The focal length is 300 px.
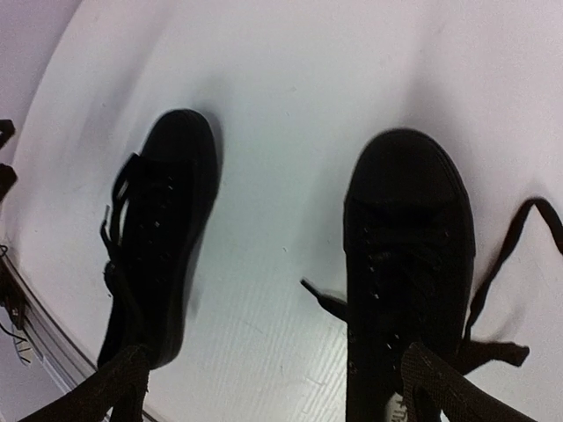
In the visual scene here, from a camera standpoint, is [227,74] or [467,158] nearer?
[467,158]

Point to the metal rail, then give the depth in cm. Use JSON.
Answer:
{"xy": [31, 330], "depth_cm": 37.0}

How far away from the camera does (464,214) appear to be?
6.10 inches

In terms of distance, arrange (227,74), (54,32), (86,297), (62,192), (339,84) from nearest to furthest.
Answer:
1. (339,84)
2. (227,74)
3. (86,297)
4. (62,192)
5. (54,32)

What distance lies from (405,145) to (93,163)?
36.7cm

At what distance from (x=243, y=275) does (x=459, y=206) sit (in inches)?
6.82

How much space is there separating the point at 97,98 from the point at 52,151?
0.444 feet

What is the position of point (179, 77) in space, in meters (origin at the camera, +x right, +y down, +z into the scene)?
(-0.108, -0.151, 0.308)

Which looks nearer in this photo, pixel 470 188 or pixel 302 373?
pixel 470 188

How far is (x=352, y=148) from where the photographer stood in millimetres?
227

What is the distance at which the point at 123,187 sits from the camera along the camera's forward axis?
25.2cm

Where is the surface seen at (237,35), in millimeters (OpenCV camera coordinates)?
(-40, -188, 286)

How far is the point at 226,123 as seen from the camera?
0.898ft

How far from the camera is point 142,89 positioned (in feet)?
1.086

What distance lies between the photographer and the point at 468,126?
194mm

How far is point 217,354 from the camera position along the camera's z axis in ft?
0.814

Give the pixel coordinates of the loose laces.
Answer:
(511, 239)

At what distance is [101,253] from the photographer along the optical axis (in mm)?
321

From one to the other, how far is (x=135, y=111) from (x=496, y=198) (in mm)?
379
